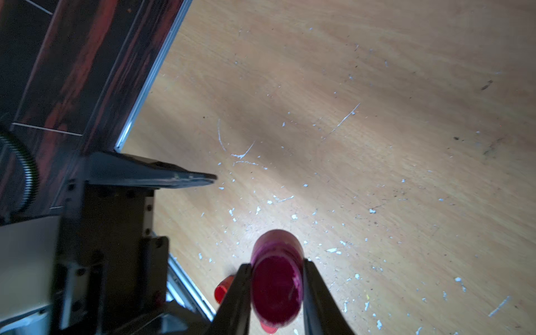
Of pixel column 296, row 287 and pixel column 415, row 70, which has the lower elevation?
Pixel column 415, row 70
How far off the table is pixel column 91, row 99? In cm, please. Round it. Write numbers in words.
Five centimetres
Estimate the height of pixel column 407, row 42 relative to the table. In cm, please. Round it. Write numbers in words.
Zero centimetres
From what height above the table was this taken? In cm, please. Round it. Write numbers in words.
Thirty-one centimetres
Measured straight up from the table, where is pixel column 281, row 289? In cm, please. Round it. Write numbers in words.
Twenty-two centimetres
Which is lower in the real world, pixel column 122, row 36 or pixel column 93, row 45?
Pixel column 122, row 36
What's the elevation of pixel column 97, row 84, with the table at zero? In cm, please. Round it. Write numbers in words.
Five centimetres
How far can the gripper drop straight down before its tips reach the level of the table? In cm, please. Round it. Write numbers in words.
Twenty-two centimetres
